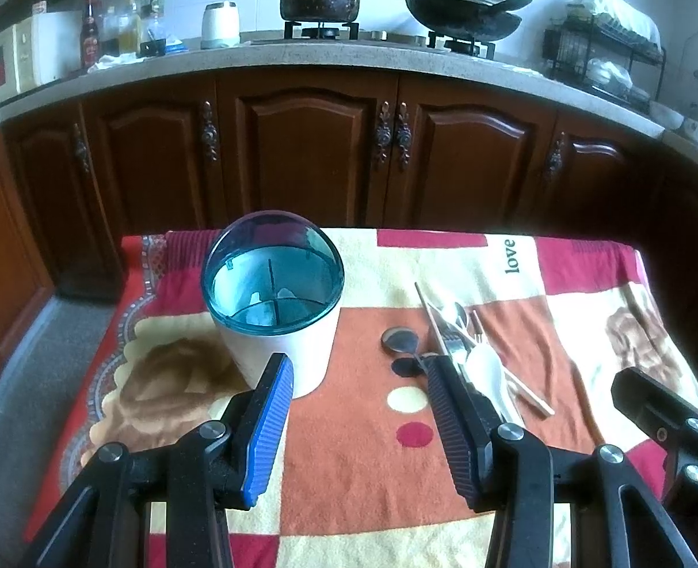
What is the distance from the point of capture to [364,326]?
0.41 m

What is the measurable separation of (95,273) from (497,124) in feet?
4.17

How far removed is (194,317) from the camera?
40.7cm

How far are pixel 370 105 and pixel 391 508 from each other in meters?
0.72

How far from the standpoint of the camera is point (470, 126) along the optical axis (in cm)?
71.7

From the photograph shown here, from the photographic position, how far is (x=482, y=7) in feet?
2.04

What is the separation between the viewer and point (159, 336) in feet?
1.26

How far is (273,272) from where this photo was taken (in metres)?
0.34

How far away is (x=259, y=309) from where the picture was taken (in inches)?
13.04

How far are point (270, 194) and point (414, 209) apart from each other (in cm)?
35.7

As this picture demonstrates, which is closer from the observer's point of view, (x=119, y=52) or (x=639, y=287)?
(x=639, y=287)

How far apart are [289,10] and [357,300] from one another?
79.2cm

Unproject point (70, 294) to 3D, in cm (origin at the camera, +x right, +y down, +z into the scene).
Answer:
(-106.4, 4.1, 104.7)

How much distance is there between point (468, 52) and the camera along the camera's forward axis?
2.650 ft

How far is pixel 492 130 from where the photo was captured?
720 millimetres

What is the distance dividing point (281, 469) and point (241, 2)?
4.474ft

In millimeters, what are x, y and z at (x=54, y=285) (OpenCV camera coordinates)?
(-1134, 9, 1019)

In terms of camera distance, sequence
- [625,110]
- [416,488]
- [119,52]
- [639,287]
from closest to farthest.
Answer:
[416,488] → [639,287] → [625,110] → [119,52]

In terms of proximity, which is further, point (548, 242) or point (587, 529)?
point (548, 242)

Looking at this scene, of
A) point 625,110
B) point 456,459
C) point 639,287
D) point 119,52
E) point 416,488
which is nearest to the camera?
point 456,459

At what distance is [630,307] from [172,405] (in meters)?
0.66

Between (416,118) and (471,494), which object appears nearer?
(471,494)

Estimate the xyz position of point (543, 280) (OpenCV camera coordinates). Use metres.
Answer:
(0.282, -0.004, 0.461)
